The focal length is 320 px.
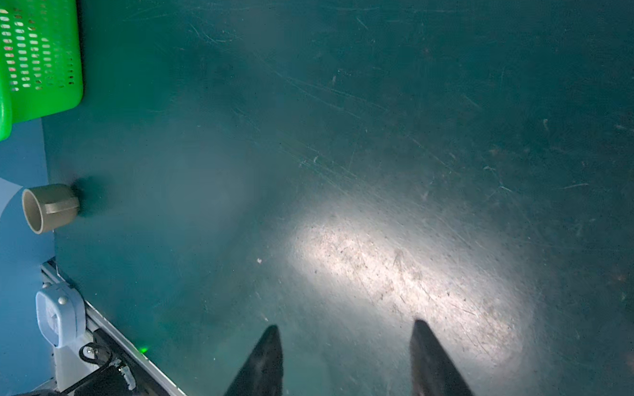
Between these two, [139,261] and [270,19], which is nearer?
[270,19]

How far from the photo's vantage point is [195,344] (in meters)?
0.457

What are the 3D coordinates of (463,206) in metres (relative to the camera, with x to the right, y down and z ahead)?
(0.104, 0.005, 0.220)

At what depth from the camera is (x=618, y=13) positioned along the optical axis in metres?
0.148

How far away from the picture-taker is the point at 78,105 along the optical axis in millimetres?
483

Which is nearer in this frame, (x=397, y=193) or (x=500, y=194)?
(x=500, y=194)

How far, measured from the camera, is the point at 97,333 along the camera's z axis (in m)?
0.611

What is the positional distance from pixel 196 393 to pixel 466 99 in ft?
1.620

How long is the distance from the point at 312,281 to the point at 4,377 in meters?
0.788

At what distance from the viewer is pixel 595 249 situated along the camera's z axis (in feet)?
0.606

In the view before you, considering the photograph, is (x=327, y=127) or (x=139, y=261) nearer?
(x=327, y=127)

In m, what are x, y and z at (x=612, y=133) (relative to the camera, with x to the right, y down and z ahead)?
(0.165, -0.033, 0.164)

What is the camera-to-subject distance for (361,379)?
0.312 m

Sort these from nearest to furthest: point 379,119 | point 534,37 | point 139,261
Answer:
point 534,37
point 379,119
point 139,261

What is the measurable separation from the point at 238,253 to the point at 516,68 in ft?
0.997

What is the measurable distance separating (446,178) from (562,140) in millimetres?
72

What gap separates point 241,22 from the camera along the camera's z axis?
0.932 ft

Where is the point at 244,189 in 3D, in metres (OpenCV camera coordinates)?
(-0.072, -0.011, 0.335)

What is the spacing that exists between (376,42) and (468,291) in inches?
7.20

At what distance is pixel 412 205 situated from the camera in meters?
0.240

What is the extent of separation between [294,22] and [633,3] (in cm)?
21.7

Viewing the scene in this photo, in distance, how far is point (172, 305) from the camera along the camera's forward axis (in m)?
0.467

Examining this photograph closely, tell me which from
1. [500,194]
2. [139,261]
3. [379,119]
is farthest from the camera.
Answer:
[139,261]
